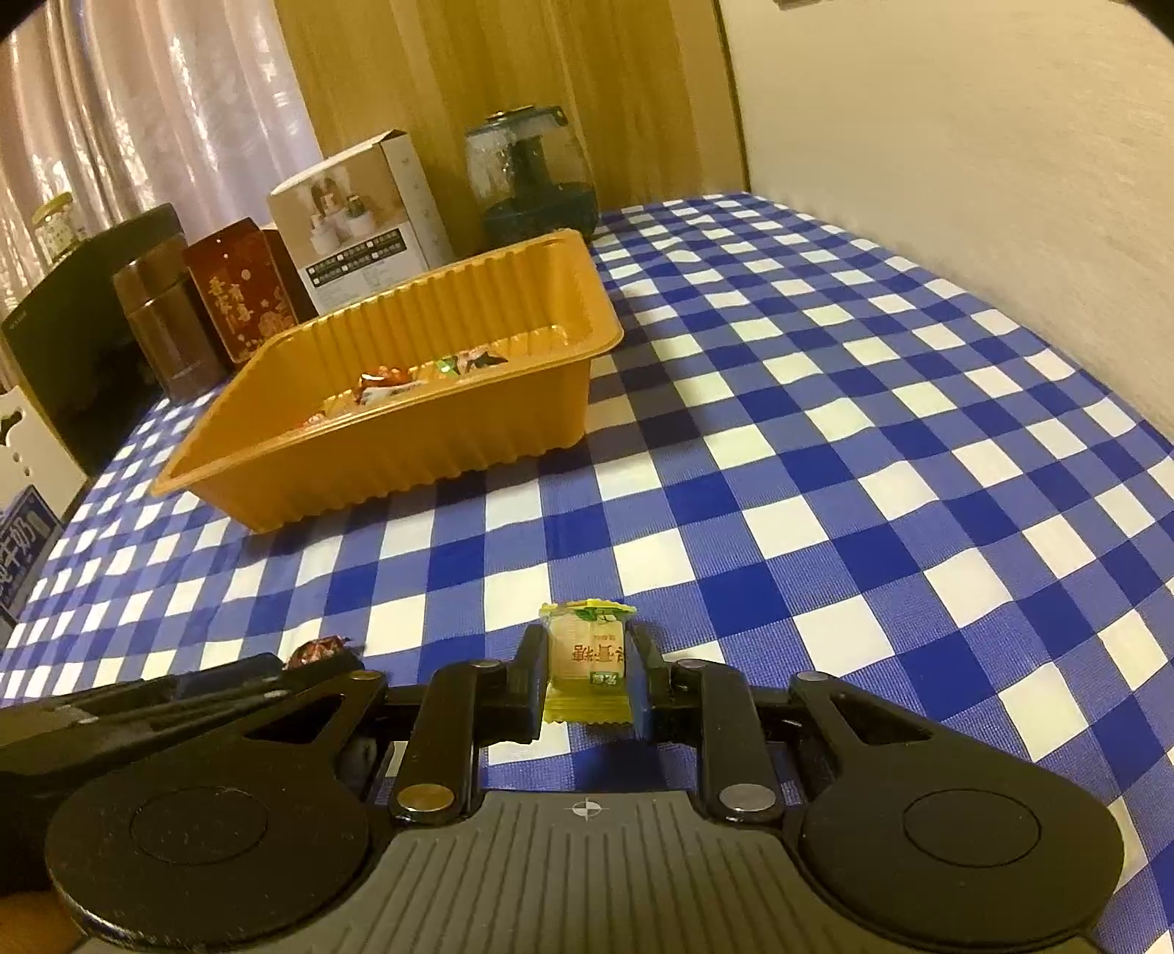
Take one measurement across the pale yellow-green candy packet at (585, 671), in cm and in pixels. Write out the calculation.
Actual span ≈ 3.4 cm
Endpoints: (584, 721), (588, 598)
Span in pixels = √((588 − 584)² + (721 − 598)²) = 123 px
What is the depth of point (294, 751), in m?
0.061
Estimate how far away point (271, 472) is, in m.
0.256
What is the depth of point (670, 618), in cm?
19.4
